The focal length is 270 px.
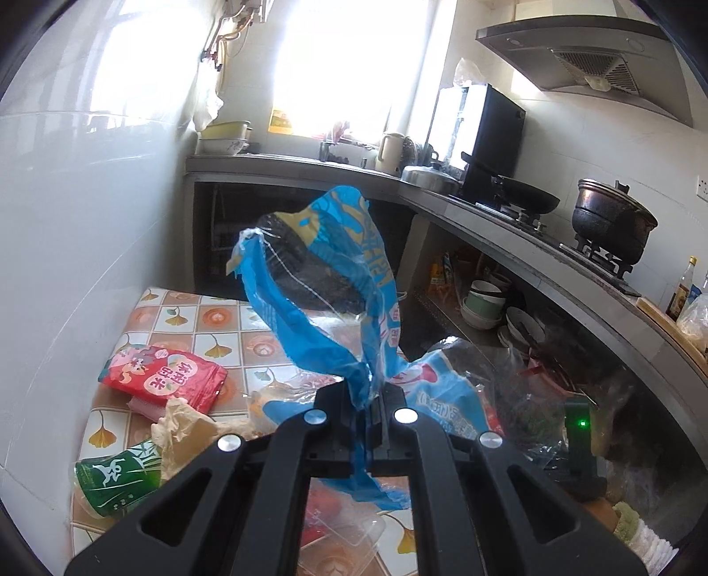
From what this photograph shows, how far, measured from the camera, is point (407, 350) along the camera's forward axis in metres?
1.357

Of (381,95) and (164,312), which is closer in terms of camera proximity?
(164,312)

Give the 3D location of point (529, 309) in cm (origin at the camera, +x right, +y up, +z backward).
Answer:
(82.8, -5.1, -109.8)

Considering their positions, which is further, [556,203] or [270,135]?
[270,135]

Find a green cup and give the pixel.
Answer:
[120, 479]

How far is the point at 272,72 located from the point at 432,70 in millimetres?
984

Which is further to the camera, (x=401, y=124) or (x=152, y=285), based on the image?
(x=401, y=124)

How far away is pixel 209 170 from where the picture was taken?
0.886 m

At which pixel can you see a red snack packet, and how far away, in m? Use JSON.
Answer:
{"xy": [164, 377], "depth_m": 0.326}

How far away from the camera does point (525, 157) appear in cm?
104.8

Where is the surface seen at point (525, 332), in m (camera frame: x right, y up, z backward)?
(0.538, -0.106, -0.726)

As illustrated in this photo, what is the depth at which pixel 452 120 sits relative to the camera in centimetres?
114.6

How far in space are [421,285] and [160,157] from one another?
1125mm

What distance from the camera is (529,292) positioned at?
1.111 meters

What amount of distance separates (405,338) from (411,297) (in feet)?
0.795

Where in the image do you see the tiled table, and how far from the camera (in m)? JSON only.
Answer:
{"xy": [213, 319], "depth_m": 0.526}

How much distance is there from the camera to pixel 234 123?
2.795 ft

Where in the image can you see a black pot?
[613,222]

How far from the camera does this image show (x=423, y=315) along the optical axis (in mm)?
1307

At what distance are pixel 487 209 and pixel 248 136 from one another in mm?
1242

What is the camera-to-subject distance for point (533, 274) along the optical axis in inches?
23.99

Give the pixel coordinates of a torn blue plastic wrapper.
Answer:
[319,275]
